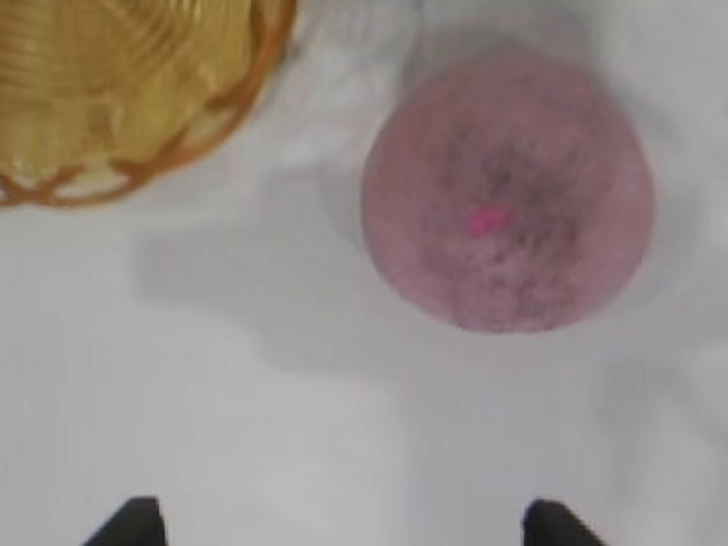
greater camera distance (the point at <287, 517>, the point at <655, 40>):
the point at <287, 517>
